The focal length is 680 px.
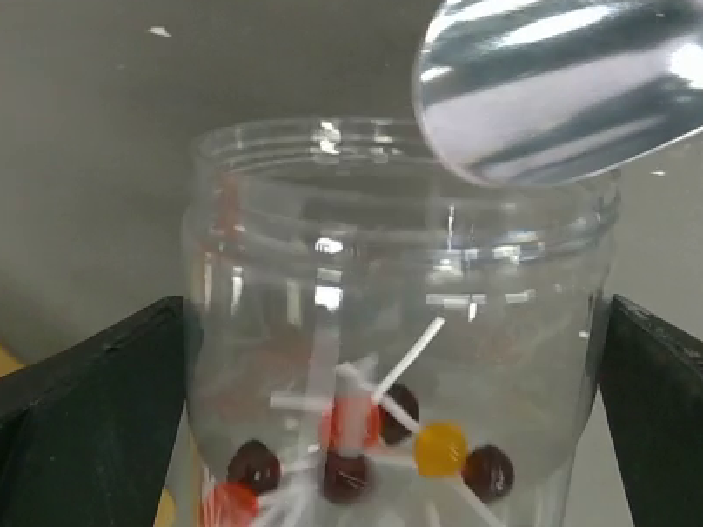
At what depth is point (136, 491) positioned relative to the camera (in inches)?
4.79

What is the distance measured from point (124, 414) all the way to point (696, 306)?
0.205 metres

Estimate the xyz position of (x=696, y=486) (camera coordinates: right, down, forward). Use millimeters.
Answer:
(50, 32, 97)

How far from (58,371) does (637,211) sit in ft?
0.655

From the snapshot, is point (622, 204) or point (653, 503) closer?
point (653, 503)

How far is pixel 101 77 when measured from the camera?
0.223 meters

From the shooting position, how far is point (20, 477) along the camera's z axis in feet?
0.280

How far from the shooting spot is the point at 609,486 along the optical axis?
244 millimetres

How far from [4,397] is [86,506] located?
21 millimetres

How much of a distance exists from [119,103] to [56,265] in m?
0.057

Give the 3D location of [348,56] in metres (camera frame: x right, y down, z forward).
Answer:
(-0.001, -0.070, 0.227)

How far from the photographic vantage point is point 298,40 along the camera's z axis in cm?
22.5

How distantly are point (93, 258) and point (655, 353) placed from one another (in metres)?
0.179

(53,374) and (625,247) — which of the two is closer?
(53,374)

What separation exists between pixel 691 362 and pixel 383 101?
151mm

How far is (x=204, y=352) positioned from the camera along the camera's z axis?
0.154 metres

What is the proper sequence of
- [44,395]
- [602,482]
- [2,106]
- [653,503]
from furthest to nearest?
[602,482]
[2,106]
[653,503]
[44,395]

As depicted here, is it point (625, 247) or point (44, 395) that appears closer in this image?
point (44, 395)

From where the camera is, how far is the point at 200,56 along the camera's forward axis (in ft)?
0.735

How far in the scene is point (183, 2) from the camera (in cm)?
22.2

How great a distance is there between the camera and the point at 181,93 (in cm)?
22.5

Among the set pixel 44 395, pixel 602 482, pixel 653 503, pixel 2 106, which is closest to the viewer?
pixel 44 395

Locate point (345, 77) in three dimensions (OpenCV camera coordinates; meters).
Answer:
(-0.002, -0.063, 0.227)
